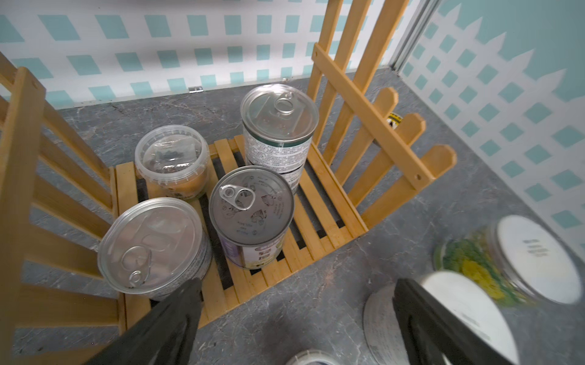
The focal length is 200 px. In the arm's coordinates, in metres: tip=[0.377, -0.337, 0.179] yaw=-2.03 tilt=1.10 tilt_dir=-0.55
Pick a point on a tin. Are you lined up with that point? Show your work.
Tin: pixel (253, 198)
Spot straight below the gripper: (271, 315)
Gap right in the image ≈ -0.029 m
Gap up in the image ≈ 0.079 m
Image right, in the arm's axes = (cos(yaw), sin(yaw)) = (cos(-2.03), sin(-2.03)) = (-0.443, -0.896)
Image up, in the arm's axes = (-sin(yaw), cos(yaw)) = (0.896, -0.443)
Move = gap right · image right + gap up · image up = -0.029 · (-0.443, -0.896) + 0.079 · (0.896, -0.443) = (0.084, -0.009) m
Goal = tip + move = (0.377, -0.337) + (0.084, -0.009) = (0.461, -0.346) m
Distance to move = √(0.084² + (-0.009)²) = 0.084 m
Lined up (within 0.02 m)? 0.084 ≥ 0.02, so no
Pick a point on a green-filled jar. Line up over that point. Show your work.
Green-filled jar: pixel (510, 256)
Spot straight below the gripper: (271, 315)
Gap right in the image ≈ 0.238 m
Gap up in the image ≈ 0.045 m
Image right, in the arm's axes = (cos(yaw), sin(yaw)) = (cos(-2.03), sin(-2.03)) = (-0.443, -0.896)
Image up, in the arm's axes = (-sin(yaw), cos(yaw)) = (0.896, -0.443)
Move = gap right · image right + gap up · image up = 0.238 · (-0.443, -0.896) + 0.045 · (0.896, -0.443) = (-0.065, -0.233) m
Goal = tip + move = (0.377, -0.337) + (-0.065, -0.233) = (0.312, -0.570) m
Distance to move = √((-0.065)² + (-0.233)²) = 0.242 m
Lined up before the move (within 0.02 m)? 0.242 ≥ 0.02, so no
